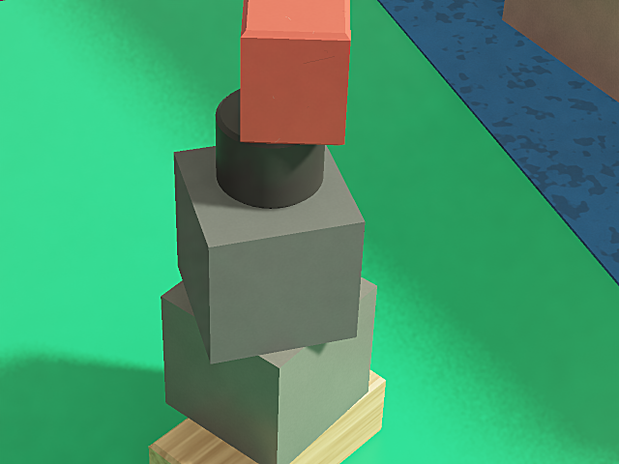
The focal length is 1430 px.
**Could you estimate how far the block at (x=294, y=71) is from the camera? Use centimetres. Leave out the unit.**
36

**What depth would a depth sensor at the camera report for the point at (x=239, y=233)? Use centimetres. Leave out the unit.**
38

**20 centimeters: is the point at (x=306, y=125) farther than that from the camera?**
yes

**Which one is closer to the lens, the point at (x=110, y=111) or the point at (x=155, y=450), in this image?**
point at (x=155, y=450)

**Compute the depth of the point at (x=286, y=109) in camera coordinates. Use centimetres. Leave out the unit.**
37

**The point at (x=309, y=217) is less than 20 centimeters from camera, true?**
no

